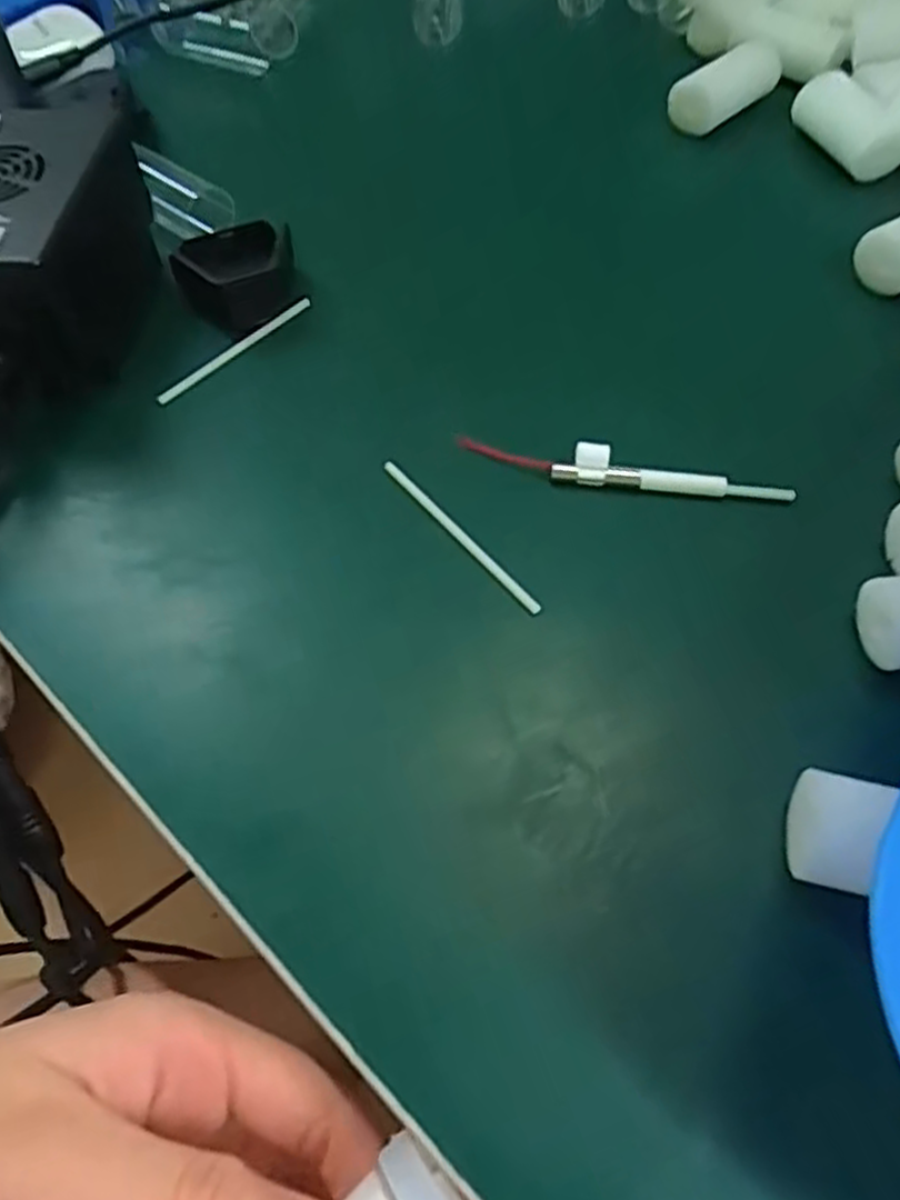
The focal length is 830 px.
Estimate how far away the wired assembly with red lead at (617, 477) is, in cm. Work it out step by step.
Opposite edges: (487, 458), (791, 489)
Physical size ≈ 8.1 cm
Size in the image = √((791 − 487)² + (489 − 458)²) = 306 px
Depth = focal length × physical size ÷ size in the image = 830 × 8.1 ÷ 306 = 22.0 cm
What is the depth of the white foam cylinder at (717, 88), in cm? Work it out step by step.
Opposite edges: (670, 121), (779, 55)
Physical size ≈ 4.8 cm
Size in the image = √((779 − 670)² + (121 − 55)²) = 127 px
Depth = focal length × physical size ÷ size in the image = 830 × 4.8 ÷ 127 = 31.4 cm
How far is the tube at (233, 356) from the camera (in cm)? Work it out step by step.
Opposite edges: (157, 404), (310, 300)
Physical size ≈ 5.8 cm
Size in the image = √((310 − 157)² + (404 − 300)²) = 185 px
Depth = focal length × physical size ÷ size in the image = 830 × 5.8 ÷ 185 = 26.0 cm
